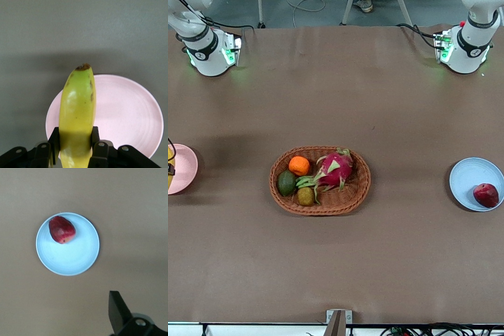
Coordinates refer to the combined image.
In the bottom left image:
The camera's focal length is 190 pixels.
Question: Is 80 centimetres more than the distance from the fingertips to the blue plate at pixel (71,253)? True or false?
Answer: true

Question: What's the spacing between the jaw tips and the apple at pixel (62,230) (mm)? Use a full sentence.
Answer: The separation between the fingertips and the apple at pixel (62,230) measures 366 millimetres.

